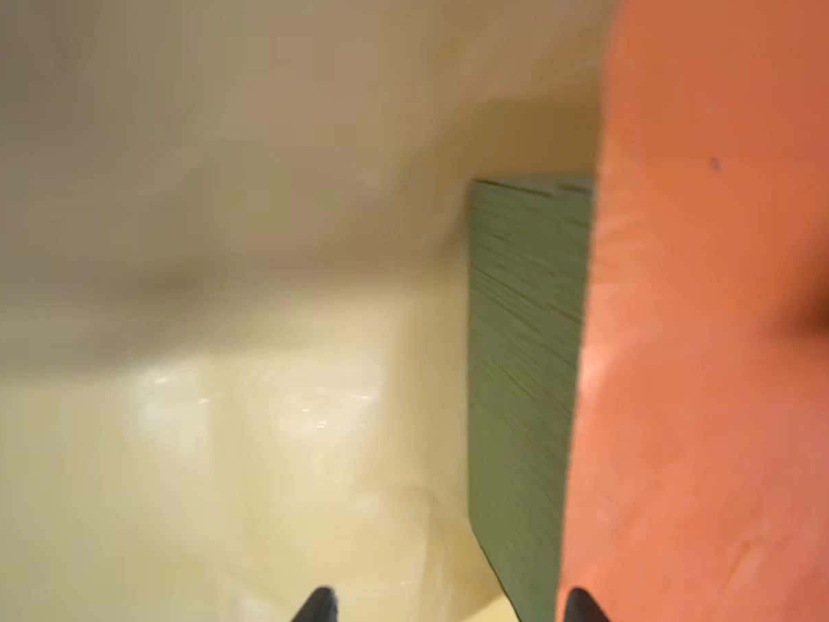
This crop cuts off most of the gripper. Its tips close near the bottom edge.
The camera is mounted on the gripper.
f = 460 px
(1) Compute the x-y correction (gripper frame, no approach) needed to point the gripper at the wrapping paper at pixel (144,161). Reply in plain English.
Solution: The alignment correction needed for the wrapping paper at pixel (144,161) in the tool frame is 7.5 cm left and 7.7 cm up.
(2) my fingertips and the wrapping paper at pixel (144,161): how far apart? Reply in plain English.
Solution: The distance from the fingertips to the wrapping paper at pixel (144,161) is 12.1 cm.
